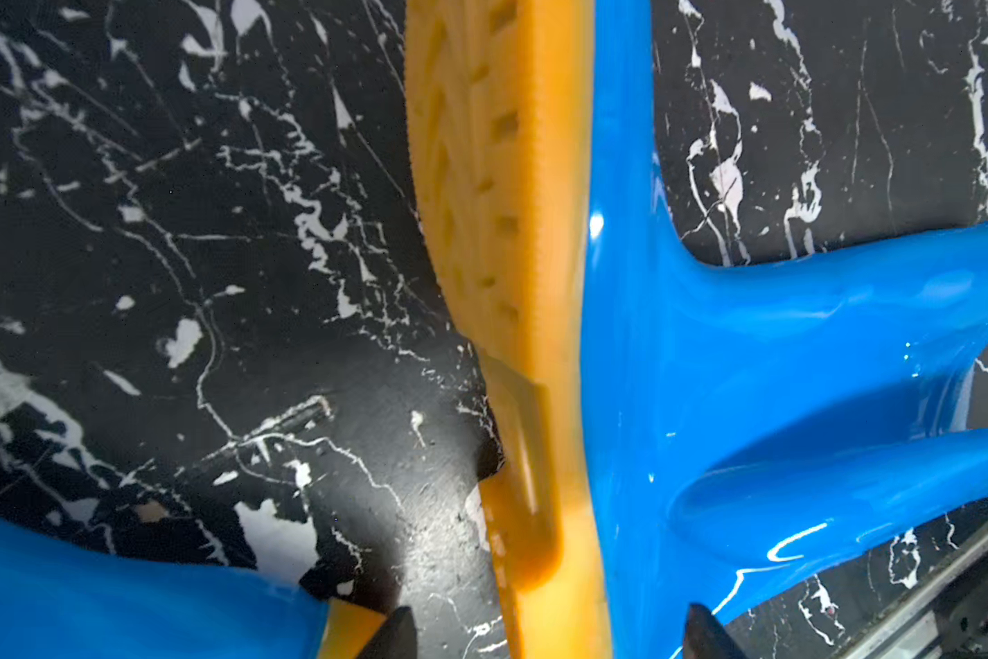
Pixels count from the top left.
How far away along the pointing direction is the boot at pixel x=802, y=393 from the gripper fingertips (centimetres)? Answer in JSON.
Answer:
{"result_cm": 12.1}
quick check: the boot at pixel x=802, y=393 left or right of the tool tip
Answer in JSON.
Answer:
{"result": "right"}
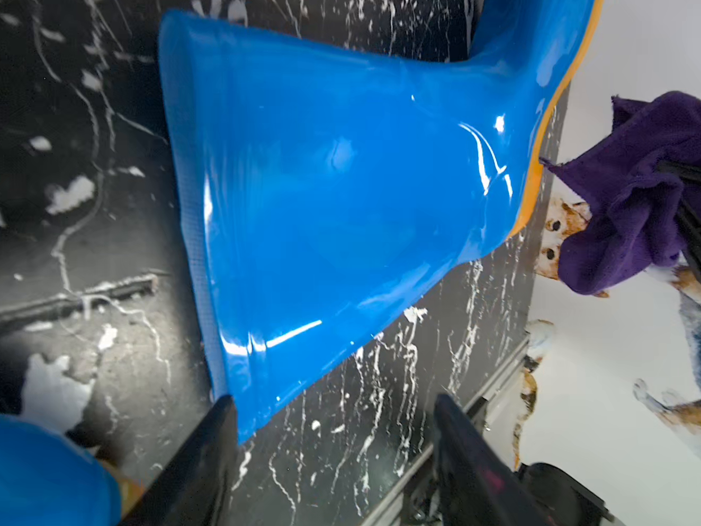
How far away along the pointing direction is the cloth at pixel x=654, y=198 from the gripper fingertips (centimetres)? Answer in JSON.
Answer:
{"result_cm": 15.3}
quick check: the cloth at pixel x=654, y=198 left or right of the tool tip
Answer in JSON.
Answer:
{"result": "right"}
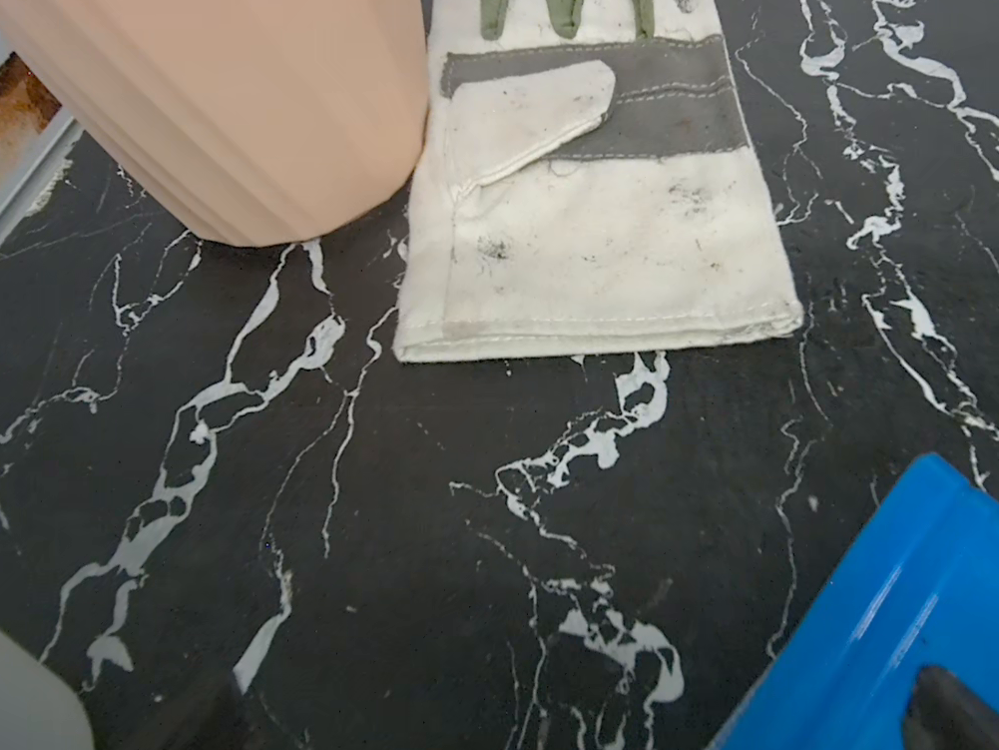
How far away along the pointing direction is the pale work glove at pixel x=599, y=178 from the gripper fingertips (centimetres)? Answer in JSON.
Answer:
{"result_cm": 18.6}
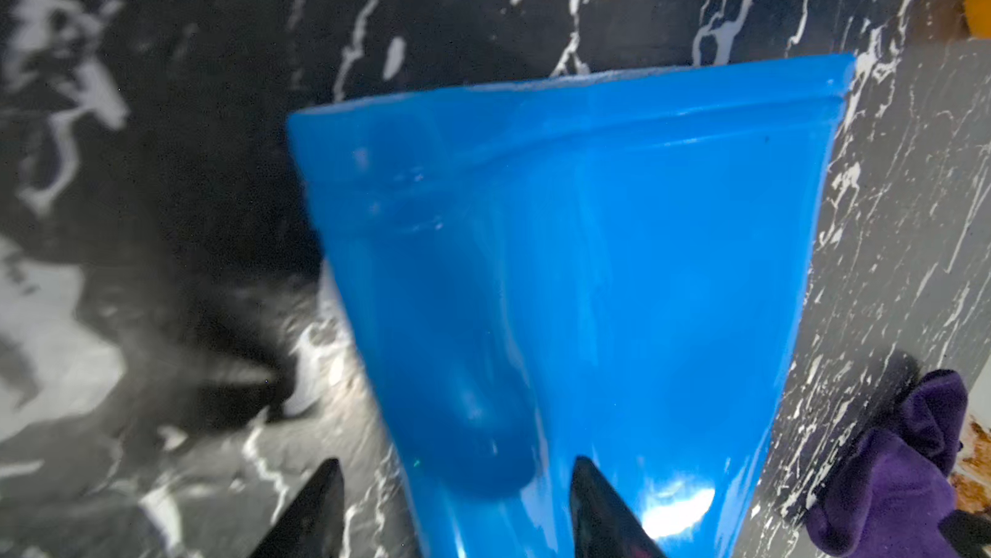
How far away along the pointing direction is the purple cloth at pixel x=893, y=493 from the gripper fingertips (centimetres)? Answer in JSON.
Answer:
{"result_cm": 14.9}
